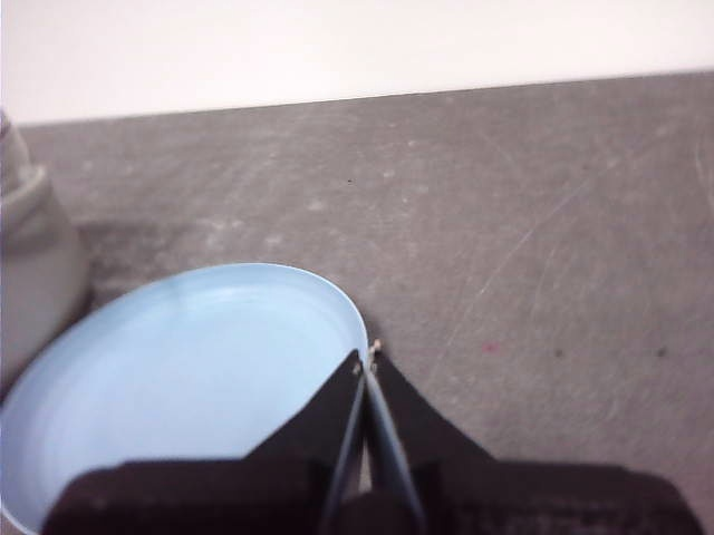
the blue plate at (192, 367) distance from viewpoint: 31.1 cm
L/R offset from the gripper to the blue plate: Left 10.7 cm
